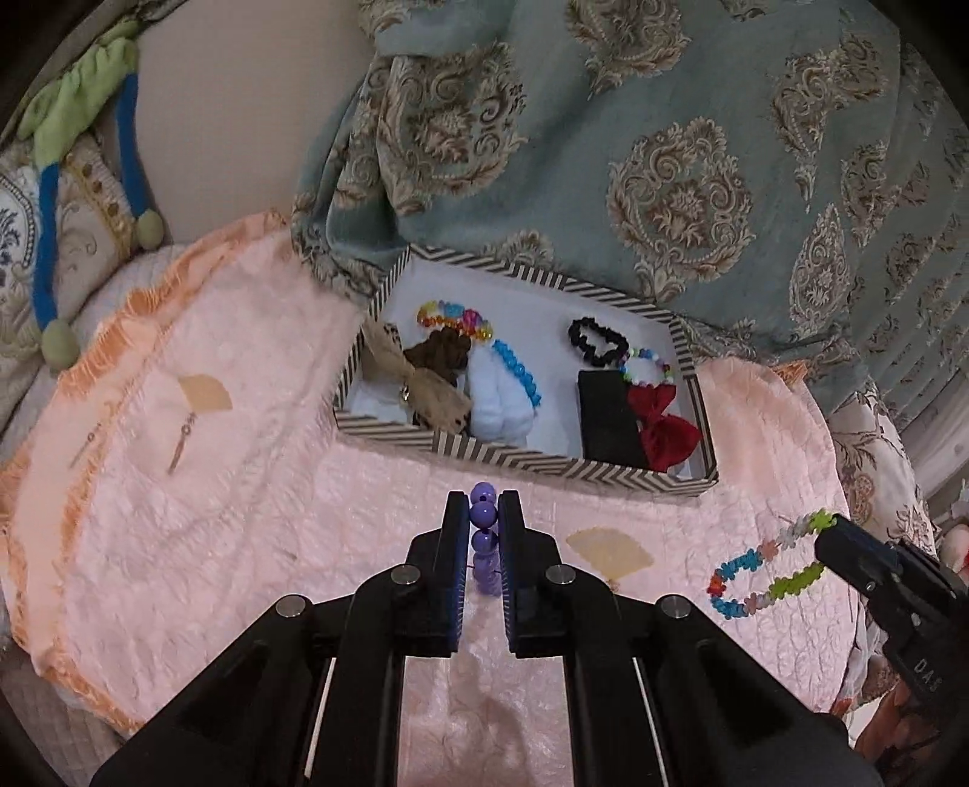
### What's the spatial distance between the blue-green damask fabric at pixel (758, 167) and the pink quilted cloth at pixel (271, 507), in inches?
24.7

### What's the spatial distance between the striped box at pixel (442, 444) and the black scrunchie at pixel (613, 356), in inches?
8.2

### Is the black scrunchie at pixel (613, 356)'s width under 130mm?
Yes

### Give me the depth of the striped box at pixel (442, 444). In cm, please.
26.9

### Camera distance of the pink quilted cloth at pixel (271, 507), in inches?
8.7

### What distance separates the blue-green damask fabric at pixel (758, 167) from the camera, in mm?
303

